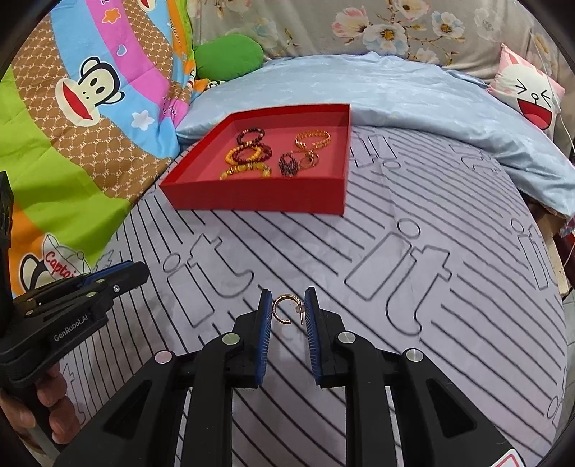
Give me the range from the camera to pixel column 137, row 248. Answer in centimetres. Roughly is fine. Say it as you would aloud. twenty-six centimetres
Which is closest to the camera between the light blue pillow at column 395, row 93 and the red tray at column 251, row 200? the red tray
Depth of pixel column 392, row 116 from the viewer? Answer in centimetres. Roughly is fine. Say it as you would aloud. thirty-two centimetres
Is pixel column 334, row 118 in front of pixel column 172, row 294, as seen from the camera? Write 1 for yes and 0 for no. 0
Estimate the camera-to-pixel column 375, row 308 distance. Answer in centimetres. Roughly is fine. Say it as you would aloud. sixteen centimetres
